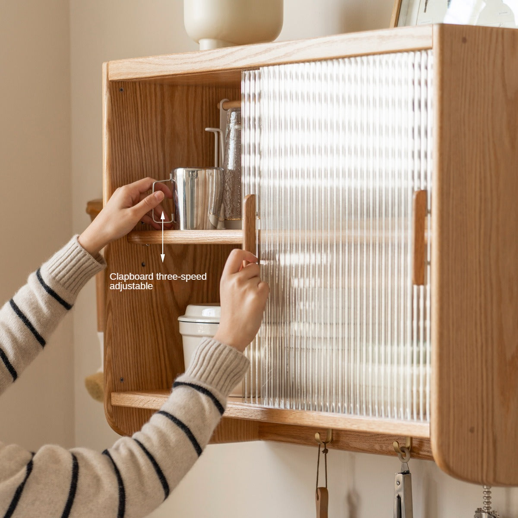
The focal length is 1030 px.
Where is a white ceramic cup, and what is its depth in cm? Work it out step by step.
Position in the image: (201, 329)
Edge pixels: (189, 304), (230, 394)
Size in the image = √((230 − 189)² + (394 − 304)²) = 99 px
Real size ≈ 15.2 cm
Distance = focal length × real size ÷ size in the image = 1030 × 15.2 ÷ 99 = 158.1 cm
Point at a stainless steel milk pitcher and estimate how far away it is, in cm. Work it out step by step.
Position in the image: (196, 197)
Edge pixels: (196, 167), (197, 229)
Size in the image = √((197 − 196)² + (229 − 167)²) = 62 px
Real size ≈ 9.5 cm
Distance = focal length × real size ÷ size in the image = 1030 × 9.5 ÷ 62 = 157.8 cm
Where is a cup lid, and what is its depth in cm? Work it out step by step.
Position in the image: (202, 313)
Edge pixels: (178, 317), (220, 311)
Size in the image = √((220 − 178)² + (317 − 311)²) = 42 px
Real size ≈ 6.6 cm
Distance = focal length × real size ÷ size in the image = 1030 × 6.6 ÷ 42 = 161.9 cm
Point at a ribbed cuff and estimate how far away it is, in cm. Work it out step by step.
Position in the image: (218, 365)
Edge pixels: (192, 357), (244, 374)
Size in the image = √((244 − 192)² + (374 − 357)²) = 55 px
Real size ≈ 7.4 cm
Distance = focal length × real size ÷ size in the image = 1030 × 7.4 ÷ 55 = 138.6 cm
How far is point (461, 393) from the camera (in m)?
1.31
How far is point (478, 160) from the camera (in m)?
1.32
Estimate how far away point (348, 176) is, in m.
1.43
